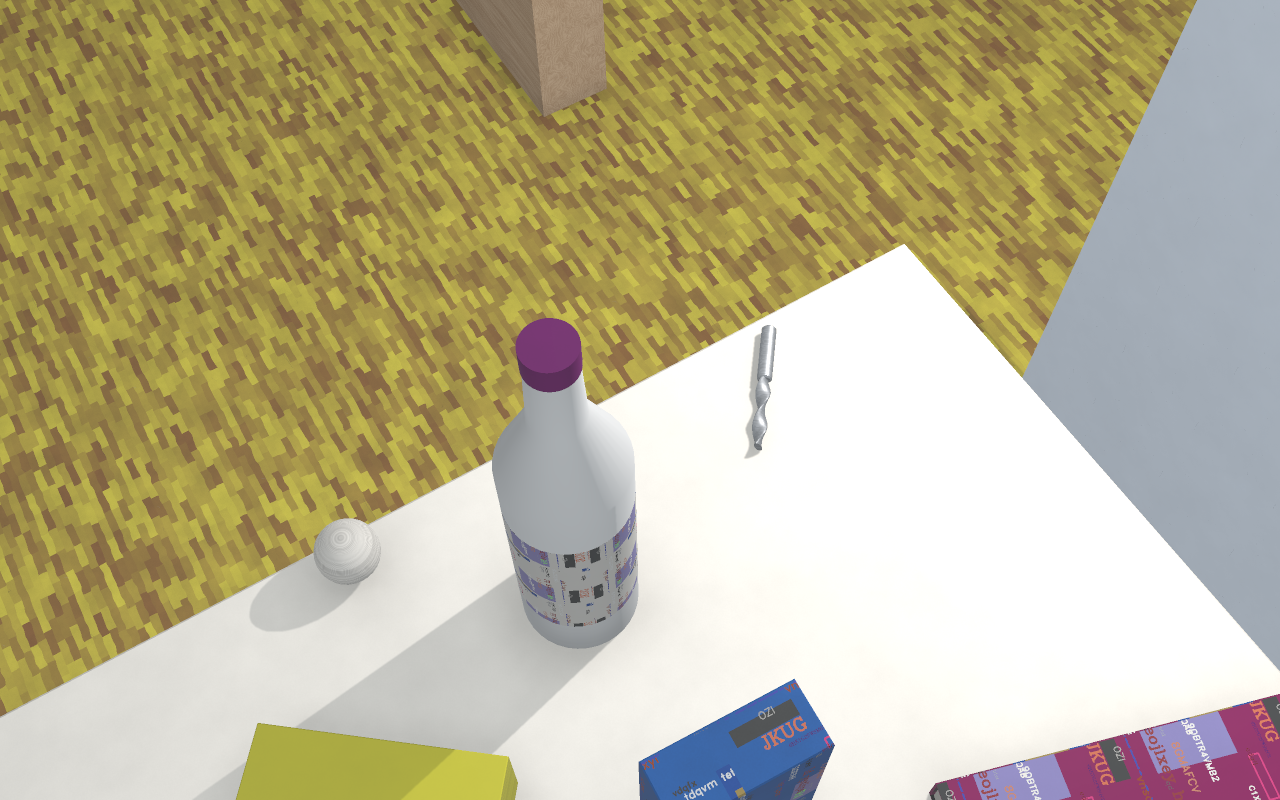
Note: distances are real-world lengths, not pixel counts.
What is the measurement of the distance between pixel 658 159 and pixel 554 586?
1366 mm

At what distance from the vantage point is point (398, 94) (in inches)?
83.05

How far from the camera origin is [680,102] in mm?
2095

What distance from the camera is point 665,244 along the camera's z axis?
195.6cm

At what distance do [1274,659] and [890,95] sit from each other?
111.9 centimetres

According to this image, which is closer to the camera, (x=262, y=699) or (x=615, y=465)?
(x=615, y=465)

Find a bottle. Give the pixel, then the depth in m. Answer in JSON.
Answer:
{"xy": [567, 496], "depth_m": 0.674}

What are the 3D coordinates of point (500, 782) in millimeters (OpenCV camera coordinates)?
(-78, 215, 745)

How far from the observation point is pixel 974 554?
34.54 inches

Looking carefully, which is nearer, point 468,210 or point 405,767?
point 405,767

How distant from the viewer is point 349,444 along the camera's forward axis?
1792 millimetres

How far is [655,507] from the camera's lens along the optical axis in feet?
2.94

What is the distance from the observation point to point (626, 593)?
2.656 feet

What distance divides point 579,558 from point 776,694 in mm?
138

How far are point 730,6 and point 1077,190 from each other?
0.64 metres

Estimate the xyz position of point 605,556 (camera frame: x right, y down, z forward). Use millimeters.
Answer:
(-19, 87, 736)

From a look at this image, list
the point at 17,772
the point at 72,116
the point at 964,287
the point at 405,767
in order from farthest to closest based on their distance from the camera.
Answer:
1. the point at 72,116
2. the point at 964,287
3. the point at 17,772
4. the point at 405,767

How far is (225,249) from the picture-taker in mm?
1959
